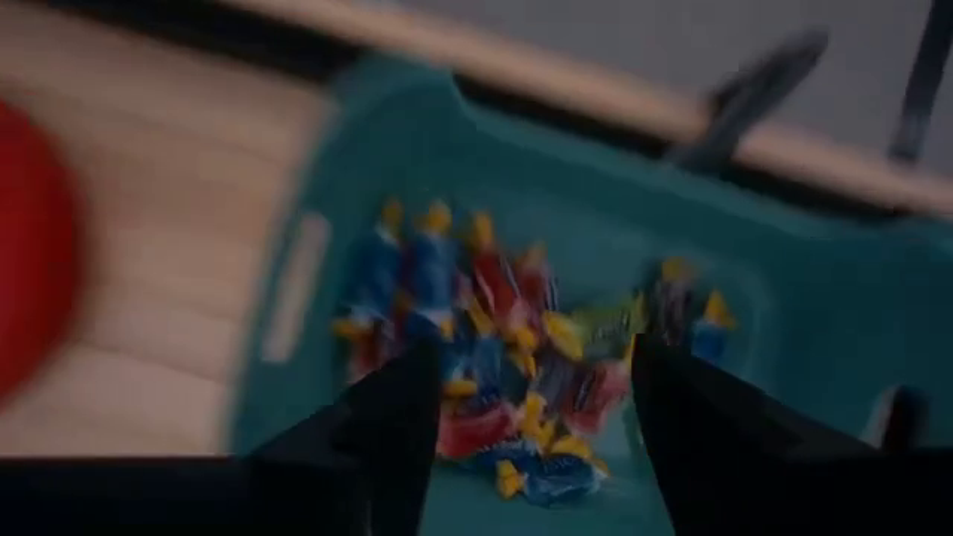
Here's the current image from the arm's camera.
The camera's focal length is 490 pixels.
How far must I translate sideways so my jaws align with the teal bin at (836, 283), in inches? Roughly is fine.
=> 5 inches to the right
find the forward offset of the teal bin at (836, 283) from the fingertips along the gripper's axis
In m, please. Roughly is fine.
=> 0.07 meters
